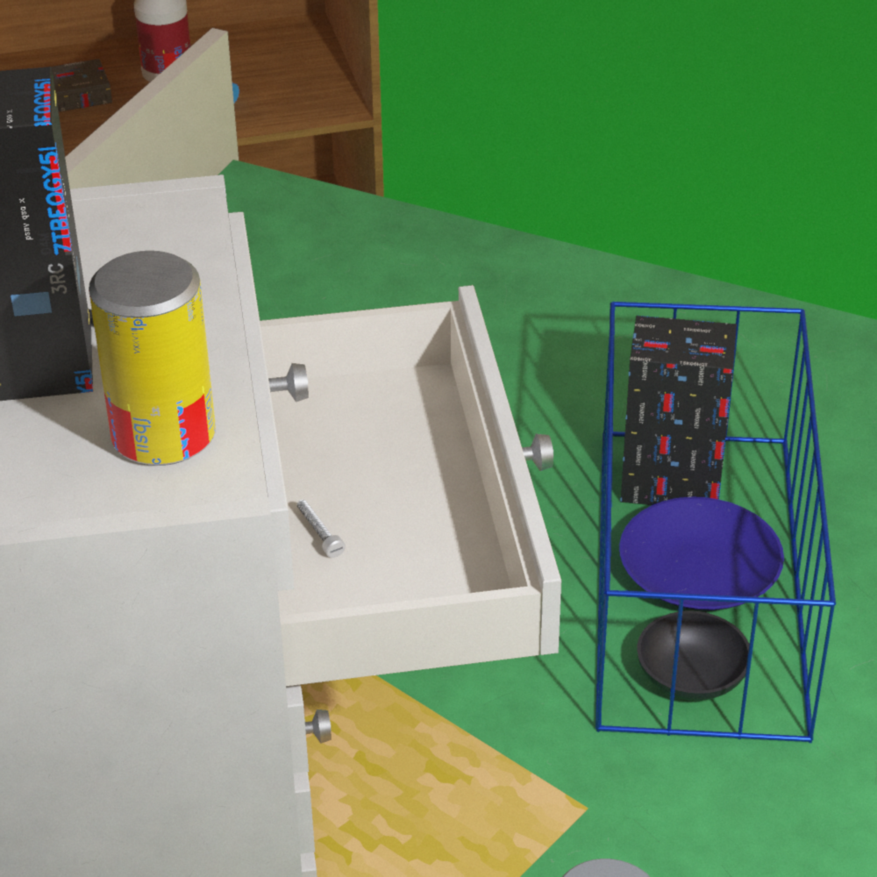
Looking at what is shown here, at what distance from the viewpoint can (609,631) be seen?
5.778 ft

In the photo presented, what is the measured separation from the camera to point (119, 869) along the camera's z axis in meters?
1.38

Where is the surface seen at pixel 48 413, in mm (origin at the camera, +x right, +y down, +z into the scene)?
(-250, -16, 1273)

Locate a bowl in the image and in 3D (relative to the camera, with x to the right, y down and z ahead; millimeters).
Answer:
[699, 655], at (228, 190, 1731)

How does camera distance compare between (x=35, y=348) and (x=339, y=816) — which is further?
(x=339, y=816)

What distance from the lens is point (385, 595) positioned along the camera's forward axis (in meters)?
1.39

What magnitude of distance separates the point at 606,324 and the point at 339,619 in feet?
2.90

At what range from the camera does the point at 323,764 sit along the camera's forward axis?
1645 millimetres

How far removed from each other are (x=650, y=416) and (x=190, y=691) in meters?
0.67

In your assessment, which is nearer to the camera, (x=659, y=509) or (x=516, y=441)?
(x=516, y=441)

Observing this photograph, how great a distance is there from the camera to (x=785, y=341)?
2.08m

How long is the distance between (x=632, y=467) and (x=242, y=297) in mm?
576

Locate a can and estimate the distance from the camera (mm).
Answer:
[153,357], 1174 mm

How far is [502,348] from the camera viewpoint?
2080 mm

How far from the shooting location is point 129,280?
1.18 m

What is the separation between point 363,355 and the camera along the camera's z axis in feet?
5.17

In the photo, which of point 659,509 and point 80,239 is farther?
point 659,509

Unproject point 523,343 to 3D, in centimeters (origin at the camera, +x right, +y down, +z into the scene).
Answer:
(8.9, -10.0, 208.7)

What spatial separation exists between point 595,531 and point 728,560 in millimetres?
128
